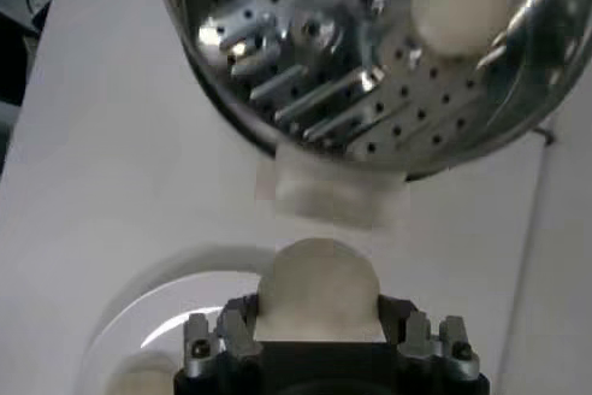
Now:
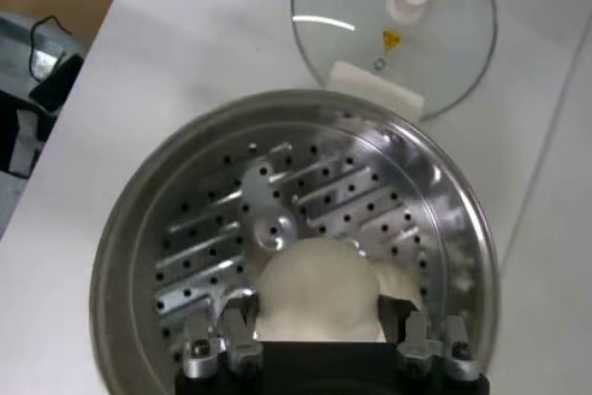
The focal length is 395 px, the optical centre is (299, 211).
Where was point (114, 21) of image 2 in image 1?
out of view
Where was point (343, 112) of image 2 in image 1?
out of view
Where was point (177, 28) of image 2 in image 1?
out of view
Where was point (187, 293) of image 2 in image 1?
[245, 17]
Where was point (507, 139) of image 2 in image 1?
out of view
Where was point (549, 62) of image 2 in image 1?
out of view
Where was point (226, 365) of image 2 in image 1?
on the gripper
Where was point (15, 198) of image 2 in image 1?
hidden
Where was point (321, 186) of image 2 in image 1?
out of view
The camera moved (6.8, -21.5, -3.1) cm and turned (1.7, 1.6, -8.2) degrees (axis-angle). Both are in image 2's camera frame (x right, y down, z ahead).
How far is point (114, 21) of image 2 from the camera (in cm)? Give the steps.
Same point in image 1: out of view, so can't triangulate
Depth by eye ≈ 48.7 cm
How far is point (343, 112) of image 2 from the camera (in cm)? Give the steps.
Same point in image 1: out of view, so can't triangulate
Depth by eye ≈ 30.6 cm
